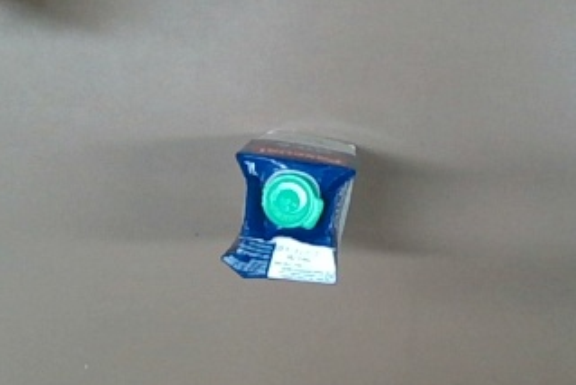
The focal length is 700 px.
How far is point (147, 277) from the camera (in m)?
0.61
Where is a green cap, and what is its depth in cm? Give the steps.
Position in the image: (291, 197)
Edge pixels: (262, 197), (321, 201)
Apparent size = sqrt((321 - 262)^2 + (201 - 197)^2) = 59 px
Real size: about 3.4 cm
Distance = focal length * real size / apparent size = 700 * 3.4 / 59 = 40.3 cm
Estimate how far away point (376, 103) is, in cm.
58.9
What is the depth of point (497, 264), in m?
0.61
